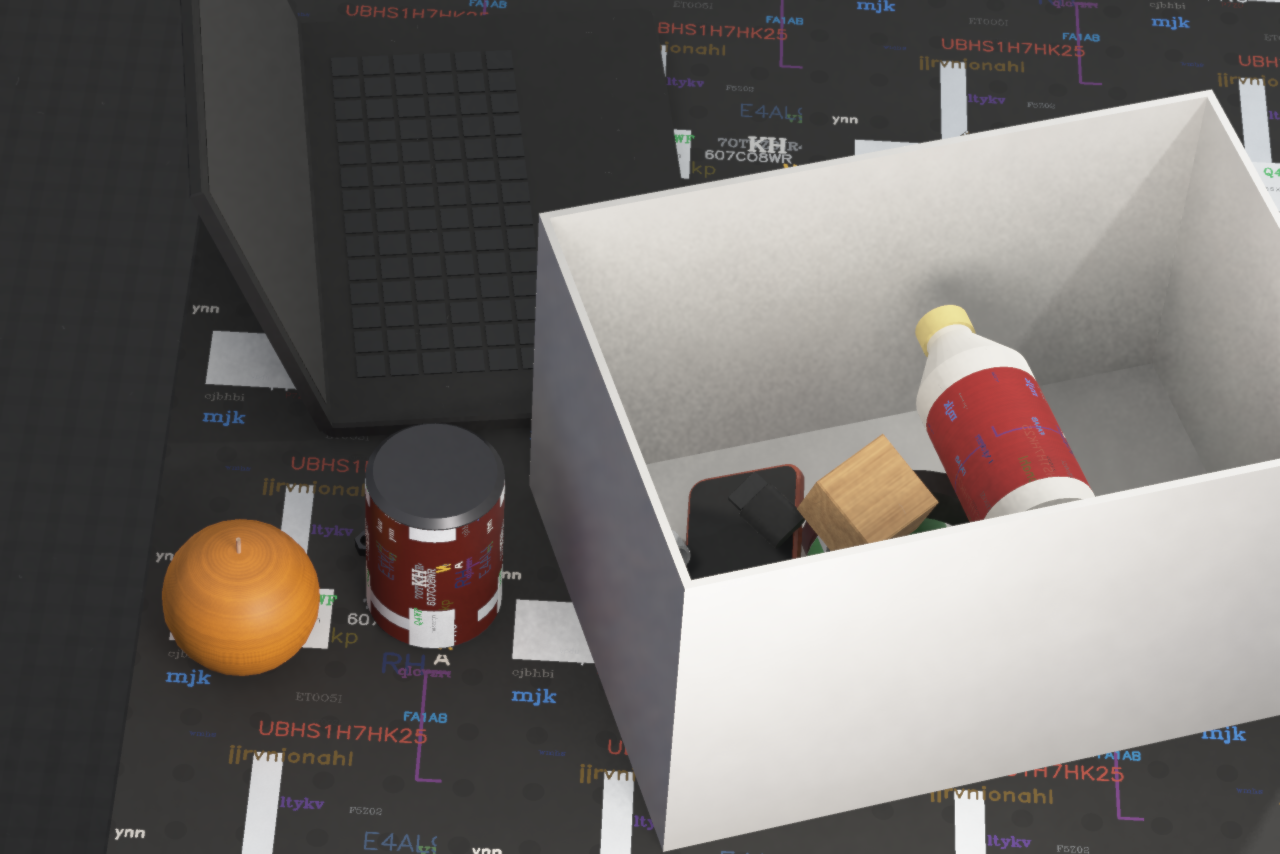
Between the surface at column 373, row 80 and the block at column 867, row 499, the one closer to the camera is the block at column 867, row 499.
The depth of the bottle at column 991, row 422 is 2.10 meters.
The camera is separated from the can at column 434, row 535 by 2.12 meters.
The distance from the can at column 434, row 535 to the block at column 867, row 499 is 0.23 meters.
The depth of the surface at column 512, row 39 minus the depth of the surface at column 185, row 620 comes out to 0.36 meters.
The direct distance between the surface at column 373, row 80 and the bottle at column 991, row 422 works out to 0.55 meters.
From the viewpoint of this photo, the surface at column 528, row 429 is 2.31 meters away.
